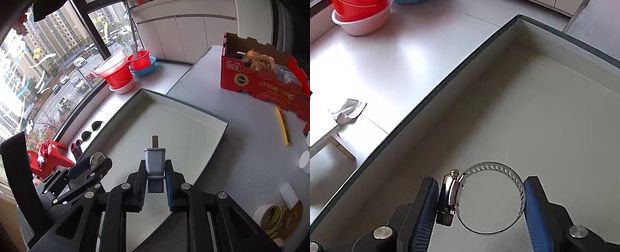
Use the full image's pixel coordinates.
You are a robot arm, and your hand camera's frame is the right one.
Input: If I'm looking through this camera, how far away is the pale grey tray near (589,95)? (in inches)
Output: Approximately 8.5 in.
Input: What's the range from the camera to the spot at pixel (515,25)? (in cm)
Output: Approximately 23.0 cm.
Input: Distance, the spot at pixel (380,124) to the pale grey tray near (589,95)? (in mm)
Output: Approximately 747 mm.
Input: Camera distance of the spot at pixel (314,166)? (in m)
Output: Approximately 0.745 m.
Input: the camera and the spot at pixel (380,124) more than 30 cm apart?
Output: Yes.
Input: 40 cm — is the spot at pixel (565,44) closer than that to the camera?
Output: Yes.
